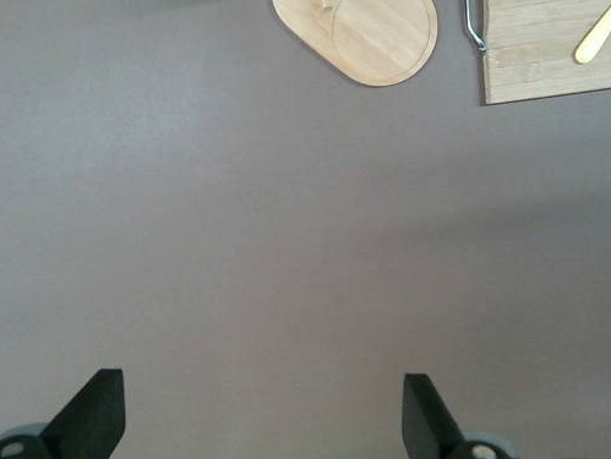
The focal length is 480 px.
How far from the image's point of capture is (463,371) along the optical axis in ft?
2.221

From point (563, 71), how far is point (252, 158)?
15.73 inches

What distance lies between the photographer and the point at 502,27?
57.0 centimetres

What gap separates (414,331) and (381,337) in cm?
4.6

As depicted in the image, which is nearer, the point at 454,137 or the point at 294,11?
the point at 294,11

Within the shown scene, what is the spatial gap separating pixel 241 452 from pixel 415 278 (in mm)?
361

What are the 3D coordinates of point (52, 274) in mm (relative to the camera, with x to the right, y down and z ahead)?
(-348, 62, 641)

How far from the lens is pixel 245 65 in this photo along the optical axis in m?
0.591

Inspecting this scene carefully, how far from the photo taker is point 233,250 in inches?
25.12

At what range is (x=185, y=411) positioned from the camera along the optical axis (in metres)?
0.685

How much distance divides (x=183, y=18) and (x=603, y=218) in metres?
0.603

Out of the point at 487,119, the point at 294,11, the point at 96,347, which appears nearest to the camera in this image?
the point at 294,11

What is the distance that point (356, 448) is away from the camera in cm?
70.0

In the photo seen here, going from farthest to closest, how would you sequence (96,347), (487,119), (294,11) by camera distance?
(96,347), (487,119), (294,11)

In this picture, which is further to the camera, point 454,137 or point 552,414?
point 552,414

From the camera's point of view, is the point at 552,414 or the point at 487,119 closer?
the point at 487,119

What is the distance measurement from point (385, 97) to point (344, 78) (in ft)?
0.185

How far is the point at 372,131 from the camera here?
0.609m

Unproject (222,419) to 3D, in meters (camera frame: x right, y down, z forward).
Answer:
(-0.121, 0.275, 0.689)

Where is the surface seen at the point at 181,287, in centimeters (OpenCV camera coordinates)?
(-17.0, 7.8, 64.7)

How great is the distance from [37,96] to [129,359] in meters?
0.375

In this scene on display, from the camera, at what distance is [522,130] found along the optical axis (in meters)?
0.611

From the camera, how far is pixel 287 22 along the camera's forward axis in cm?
57.2
